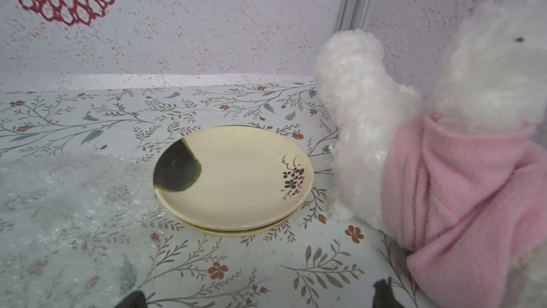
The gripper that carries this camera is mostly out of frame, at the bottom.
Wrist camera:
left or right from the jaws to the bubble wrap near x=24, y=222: left
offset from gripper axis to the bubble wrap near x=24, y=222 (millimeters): 213 left, 39 down
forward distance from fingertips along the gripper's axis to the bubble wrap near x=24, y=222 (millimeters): 101
